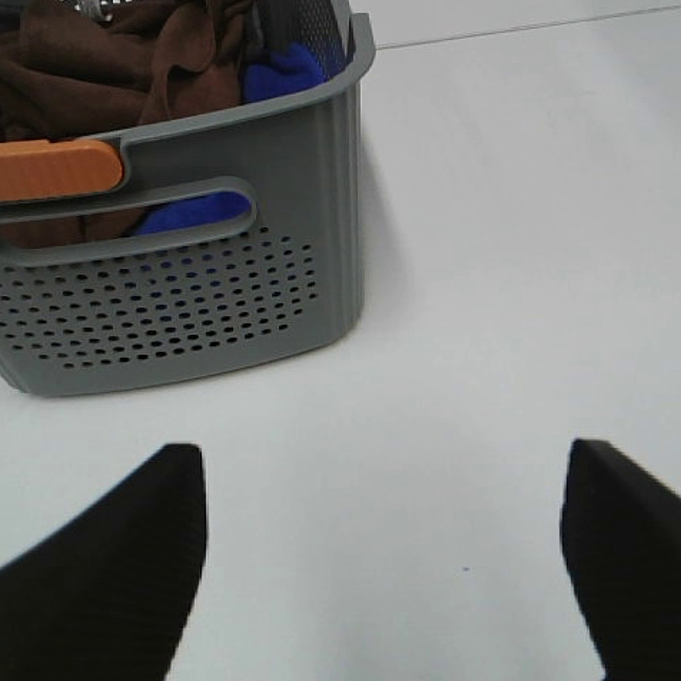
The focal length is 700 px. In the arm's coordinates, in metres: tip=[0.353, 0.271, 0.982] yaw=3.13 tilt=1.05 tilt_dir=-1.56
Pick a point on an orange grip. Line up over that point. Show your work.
Orange grip: pixel (20, 173)
Spot straight below the gripper: below the image
Offset right in the image ≈ -0.147 m
Offset up in the image ≈ 0.173 m
Image right, in the arm's axes = (cos(yaw), sin(yaw)) = (cos(3.13), sin(3.13)) = (-1.000, 0.012)
Image up, in the arm's axes = (-sin(yaw), cos(yaw)) = (-0.012, -1.000)
Move = offset right × image right + offset up × image up = -0.147 × (-1.000, 0.012) + 0.173 × (-0.012, -1.000) = (0.145, -0.175) m
New position = tip + move = (0.353, 0.271) + (0.145, -0.175) = (0.498, 0.096) m
Length of the move = √(0.145² + (-0.175)²) = 0.227 m
Lined up to begin with (within 0.02 m)? 0.227 ≥ 0.02, so no
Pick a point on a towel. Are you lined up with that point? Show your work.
Towel: pixel (85, 66)
Spot straight below the gripper: below the image
Offset right in the image ≈ -0.187 m
Offset up in the image ≈ 0.348 m
Image right, in the arm's axes = (cos(yaw), sin(yaw)) = (cos(3.13), sin(3.13)) = (-1.000, 0.012)
Image up, in the arm's axes = (-sin(yaw), cos(yaw)) = (-0.012, -1.000)
Move = offset right × image right + offset up × image up = -0.187 × (-1.000, 0.012) + 0.348 × (-0.012, -1.000) = (0.183, -0.350) m
New position = tip + move = (0.353, 0.271) + (0.183, -0.350) = (0.536, -0.079) m
Length of the move = √(0.183² + (-0.350)²) = 0.395 m
Lined up (within 0.02 m)? 0.395 ≥ 0.02, so no
